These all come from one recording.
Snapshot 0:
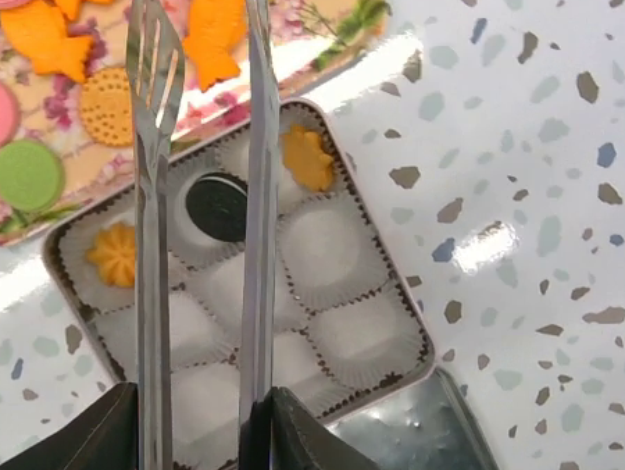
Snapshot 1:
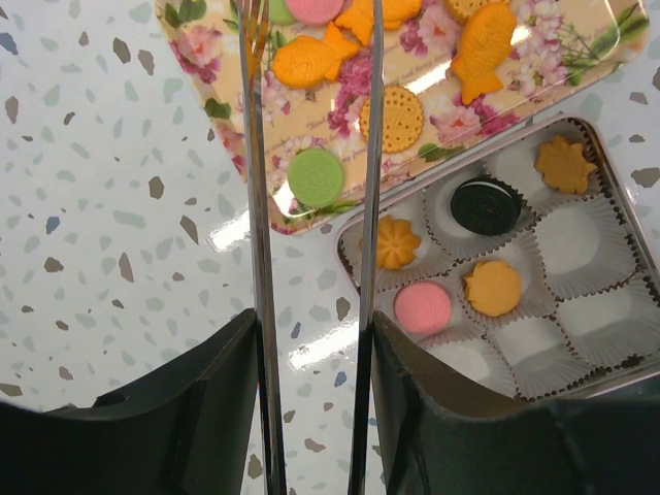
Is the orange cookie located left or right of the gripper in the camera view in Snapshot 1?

right

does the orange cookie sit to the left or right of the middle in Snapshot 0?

left

